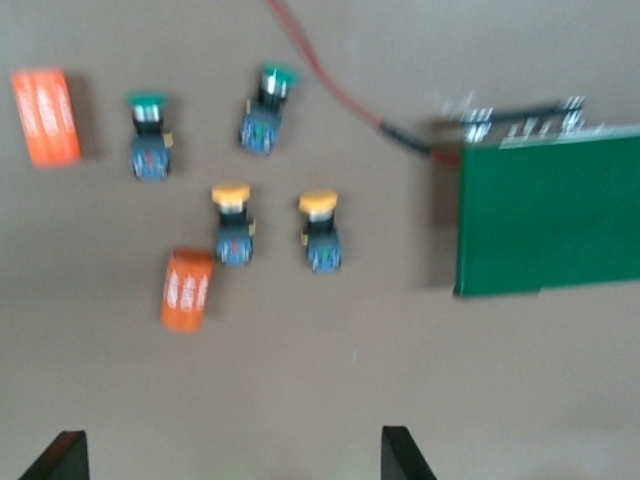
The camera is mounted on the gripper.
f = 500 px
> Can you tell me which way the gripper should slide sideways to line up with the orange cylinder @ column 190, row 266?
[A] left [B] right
A
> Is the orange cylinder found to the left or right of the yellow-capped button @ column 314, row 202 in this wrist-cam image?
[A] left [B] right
A
